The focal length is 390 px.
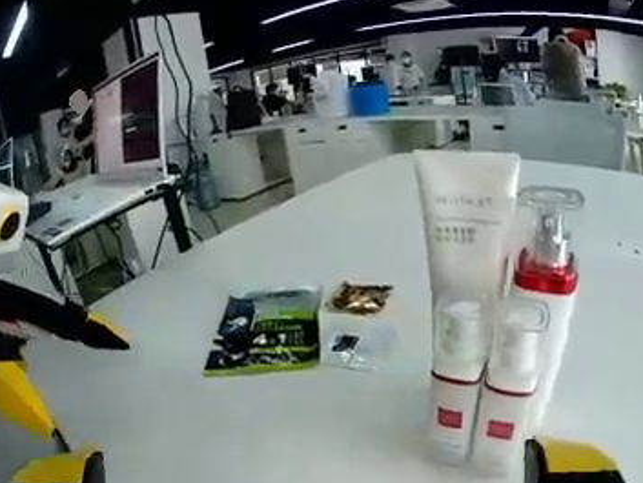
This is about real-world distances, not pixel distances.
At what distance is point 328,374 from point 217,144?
3736mm

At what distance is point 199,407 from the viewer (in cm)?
29.9

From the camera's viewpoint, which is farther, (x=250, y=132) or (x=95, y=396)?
(x=250, y=132)

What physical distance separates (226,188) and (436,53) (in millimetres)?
3551

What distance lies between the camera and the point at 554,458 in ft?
0.24

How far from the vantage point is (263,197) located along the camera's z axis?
3783 mm

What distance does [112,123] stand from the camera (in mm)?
726

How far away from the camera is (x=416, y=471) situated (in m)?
0.21

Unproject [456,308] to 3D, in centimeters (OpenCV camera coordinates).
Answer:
(6.7, 3.3, 18.1)

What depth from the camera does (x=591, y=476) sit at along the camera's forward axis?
0.199ft

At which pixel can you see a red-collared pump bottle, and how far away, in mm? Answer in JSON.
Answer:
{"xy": [545, 296], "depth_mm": 180}

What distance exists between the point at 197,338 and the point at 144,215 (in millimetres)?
1793

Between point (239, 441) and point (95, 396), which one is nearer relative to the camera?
point (239, 441)

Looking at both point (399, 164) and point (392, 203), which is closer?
point (392, 203)

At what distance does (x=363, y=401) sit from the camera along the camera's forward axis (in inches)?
11.14

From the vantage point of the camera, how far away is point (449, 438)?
0.20 metres

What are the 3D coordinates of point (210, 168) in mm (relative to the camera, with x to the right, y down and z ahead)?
(-1156, -780, 3866)

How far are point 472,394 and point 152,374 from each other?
312mm

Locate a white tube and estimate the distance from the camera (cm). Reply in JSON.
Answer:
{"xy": [467, 237], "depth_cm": 20.7}
